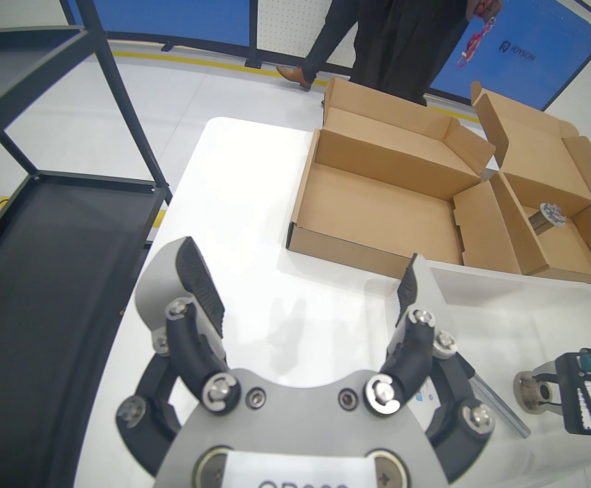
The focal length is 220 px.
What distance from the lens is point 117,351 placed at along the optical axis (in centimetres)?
22.8

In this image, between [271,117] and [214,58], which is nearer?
[271,117]

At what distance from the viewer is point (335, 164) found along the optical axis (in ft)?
1.402

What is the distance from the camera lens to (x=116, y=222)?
1.690ft

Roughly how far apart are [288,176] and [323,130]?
98 millimetres

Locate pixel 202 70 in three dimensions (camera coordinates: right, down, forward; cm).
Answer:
(-68.9, -130.8, 158.4)

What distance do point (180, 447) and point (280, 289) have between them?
0.244 meters

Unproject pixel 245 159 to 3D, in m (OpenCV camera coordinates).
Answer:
(-0.090, -0.159, 0.409)

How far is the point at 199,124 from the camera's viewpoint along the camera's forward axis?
1.289 m

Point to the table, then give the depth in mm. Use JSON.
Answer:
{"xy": [240, 193], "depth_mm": 367}

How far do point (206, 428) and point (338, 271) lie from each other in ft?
0.928

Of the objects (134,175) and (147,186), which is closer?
(147,186)

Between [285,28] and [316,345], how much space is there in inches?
81.67

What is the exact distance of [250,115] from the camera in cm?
139.8

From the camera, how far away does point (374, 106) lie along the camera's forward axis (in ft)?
1.599

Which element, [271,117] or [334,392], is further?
[271,117]

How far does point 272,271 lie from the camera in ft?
1.011

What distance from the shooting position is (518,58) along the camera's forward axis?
59.98 inches
